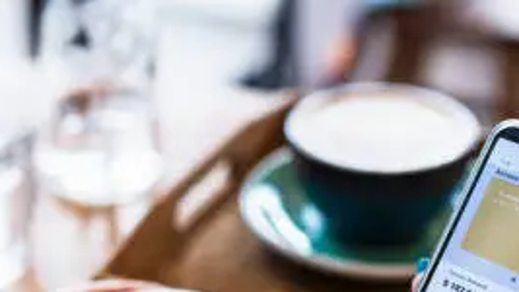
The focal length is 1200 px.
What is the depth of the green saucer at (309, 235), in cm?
92.0
